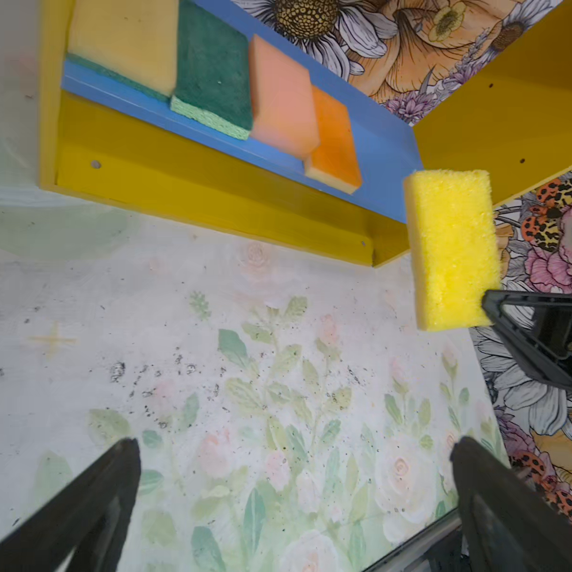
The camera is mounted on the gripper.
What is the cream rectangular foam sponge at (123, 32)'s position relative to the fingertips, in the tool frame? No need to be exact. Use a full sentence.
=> To bring the fingertips to the cream rectangular foam sponge at (123, 32), the gripper must move 5 inches to the left, 5 inches up and 9 inches forward.
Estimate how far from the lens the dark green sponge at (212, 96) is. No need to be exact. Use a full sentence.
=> Looking through the camera, the dark green sponge at (212, 96) is about 11 inches away.
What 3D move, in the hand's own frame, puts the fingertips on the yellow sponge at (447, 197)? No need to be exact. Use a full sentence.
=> Move the gripper 5 inches to the right, 1 inch up and 7 inches forward.
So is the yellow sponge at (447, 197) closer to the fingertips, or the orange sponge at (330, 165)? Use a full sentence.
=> Of the yellow sponge at (447, 197) and the orange sponge at (330, 165), the one the claw is nearest to is the yellow sponge.
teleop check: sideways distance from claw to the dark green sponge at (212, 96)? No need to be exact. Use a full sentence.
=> The left/right gap between the gripper fingers and the dark green sponge at (212, 96) measures 3 inches to the left.
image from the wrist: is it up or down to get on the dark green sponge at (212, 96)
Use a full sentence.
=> From the wrist cam's viewpoint, getting the tool on the dark green sponge at (212, 96) means going up.
